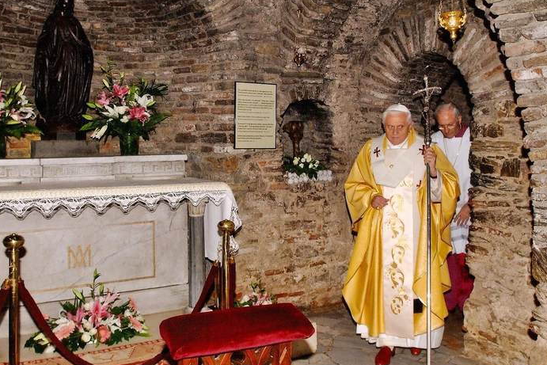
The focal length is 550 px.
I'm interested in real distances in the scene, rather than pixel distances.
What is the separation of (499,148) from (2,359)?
484 centimetres

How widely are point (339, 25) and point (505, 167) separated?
264 cm

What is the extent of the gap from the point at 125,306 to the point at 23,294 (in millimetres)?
1796

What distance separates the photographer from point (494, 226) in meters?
5.18

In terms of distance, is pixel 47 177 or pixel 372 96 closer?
pixel 47 177

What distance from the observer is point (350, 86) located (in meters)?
6.97

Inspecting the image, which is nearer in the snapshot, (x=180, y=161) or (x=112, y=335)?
(x=112, y=335)

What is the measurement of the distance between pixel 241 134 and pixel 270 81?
0.71 m

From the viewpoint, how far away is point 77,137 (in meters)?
5.91

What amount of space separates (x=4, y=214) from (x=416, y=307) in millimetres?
3934

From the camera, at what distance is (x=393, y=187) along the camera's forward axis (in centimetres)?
523

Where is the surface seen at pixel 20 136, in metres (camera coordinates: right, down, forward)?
(-2.68, -0.49, 5.82)

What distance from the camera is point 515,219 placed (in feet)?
16.4

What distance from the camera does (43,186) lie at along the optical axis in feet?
16.7

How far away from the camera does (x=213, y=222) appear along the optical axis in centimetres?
589

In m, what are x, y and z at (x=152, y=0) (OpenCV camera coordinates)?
(-1.40, -2.11, 6.37)

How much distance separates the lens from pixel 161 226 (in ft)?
19.1

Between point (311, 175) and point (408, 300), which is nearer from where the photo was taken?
point (408, 300)

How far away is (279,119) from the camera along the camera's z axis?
6.47 meters

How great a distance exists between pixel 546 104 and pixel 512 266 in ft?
5.44

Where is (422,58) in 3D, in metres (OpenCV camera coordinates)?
(1.76, -1.46, 6.50)
